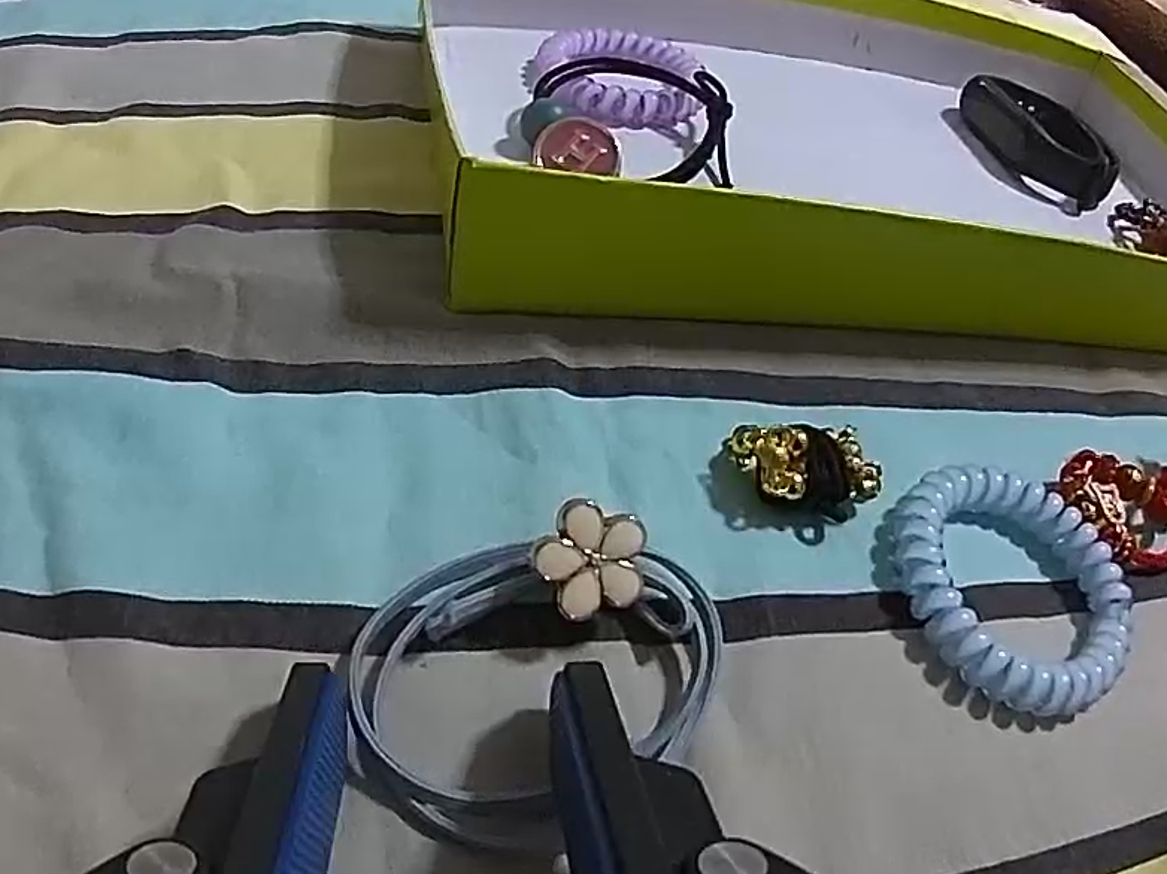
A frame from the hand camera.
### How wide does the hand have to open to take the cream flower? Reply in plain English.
0.016 m

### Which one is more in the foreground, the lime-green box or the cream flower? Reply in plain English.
The cream flower is closer to the camera.

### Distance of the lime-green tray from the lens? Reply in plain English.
Somewhere near 0.168 m.

